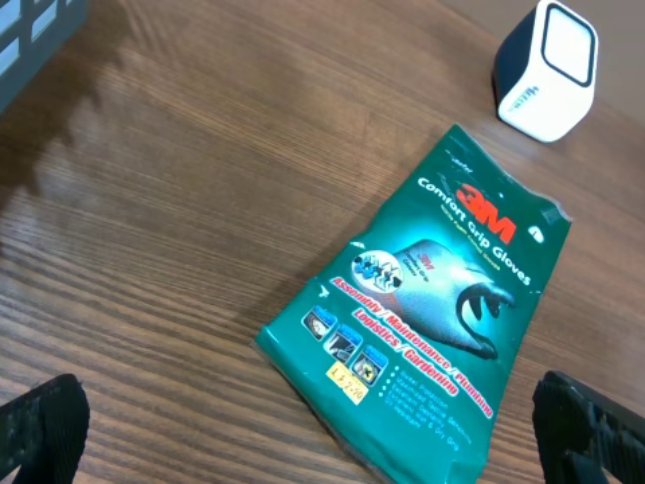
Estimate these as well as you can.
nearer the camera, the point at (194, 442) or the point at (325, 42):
the point at (194, 442)
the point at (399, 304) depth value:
0.250 m
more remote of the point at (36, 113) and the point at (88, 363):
the point at (36, 113)
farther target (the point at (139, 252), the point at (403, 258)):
the point at (403, 258)
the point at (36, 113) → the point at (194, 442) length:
0.200 m
